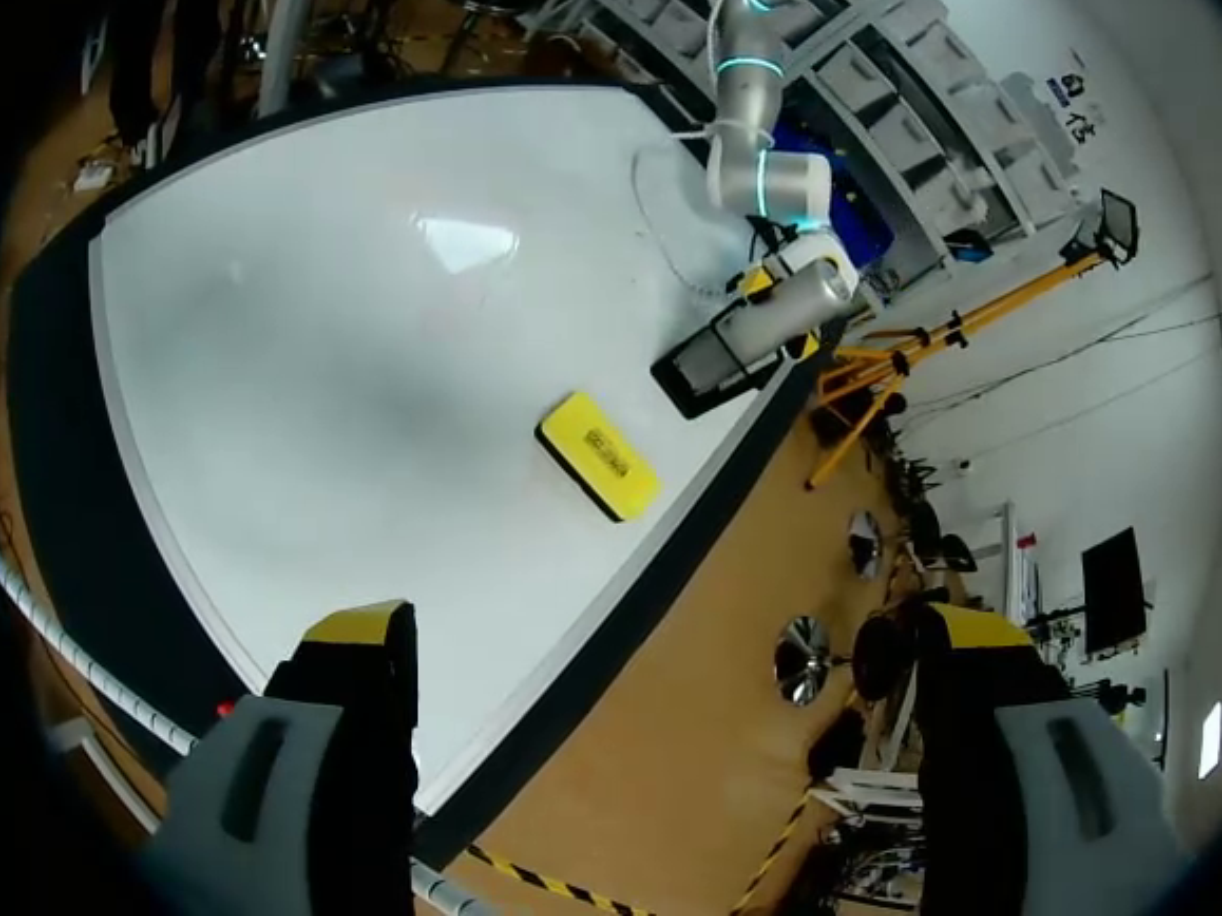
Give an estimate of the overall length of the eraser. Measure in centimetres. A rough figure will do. I'd guess 11 centimeters.
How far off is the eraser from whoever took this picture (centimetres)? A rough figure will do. I'd estimate 36 centimeters.
